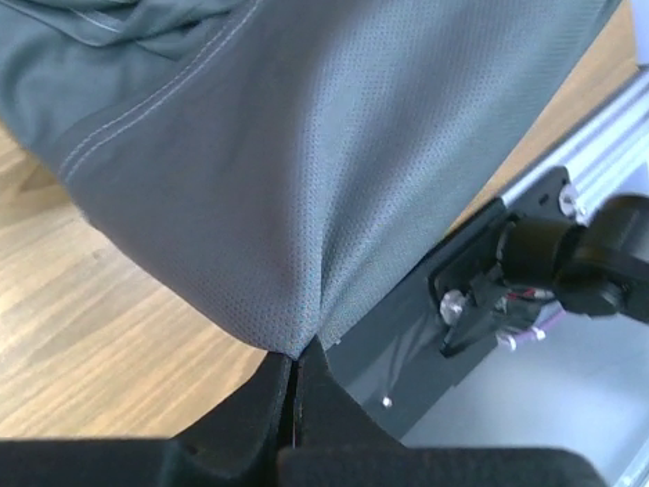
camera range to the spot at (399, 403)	441 mm
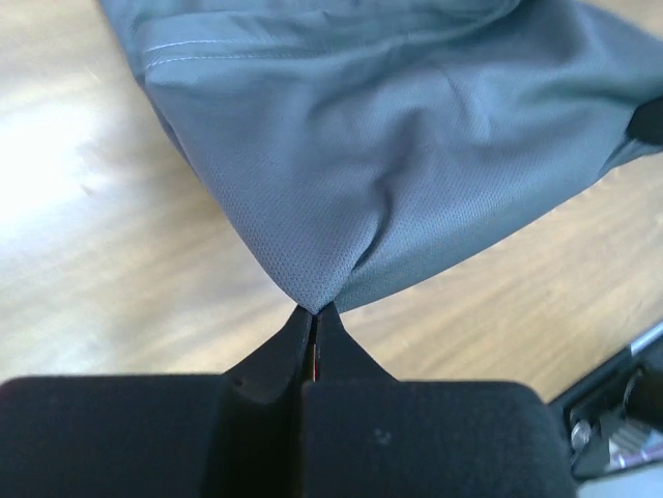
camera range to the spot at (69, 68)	198 mm
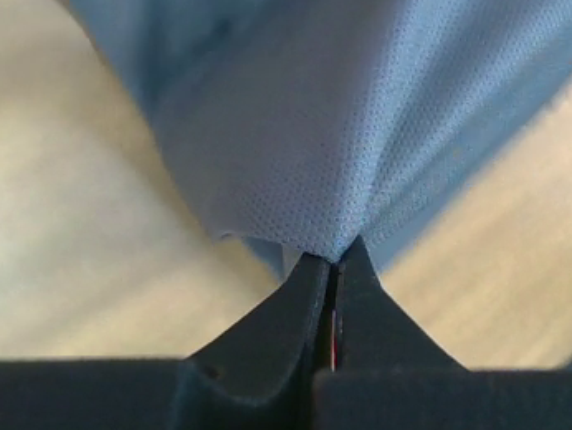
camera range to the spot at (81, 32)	231 mm
